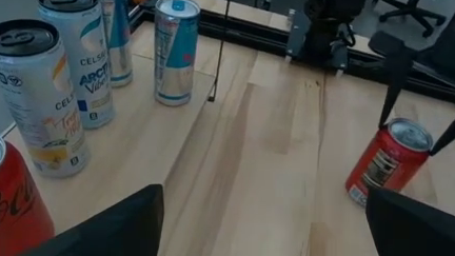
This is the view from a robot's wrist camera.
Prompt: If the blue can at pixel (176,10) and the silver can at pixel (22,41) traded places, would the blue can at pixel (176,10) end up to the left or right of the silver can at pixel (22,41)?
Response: left

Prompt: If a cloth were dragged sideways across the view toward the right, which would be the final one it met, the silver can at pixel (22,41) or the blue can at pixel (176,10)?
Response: the blue can

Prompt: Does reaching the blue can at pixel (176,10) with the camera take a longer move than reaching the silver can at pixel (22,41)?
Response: yes

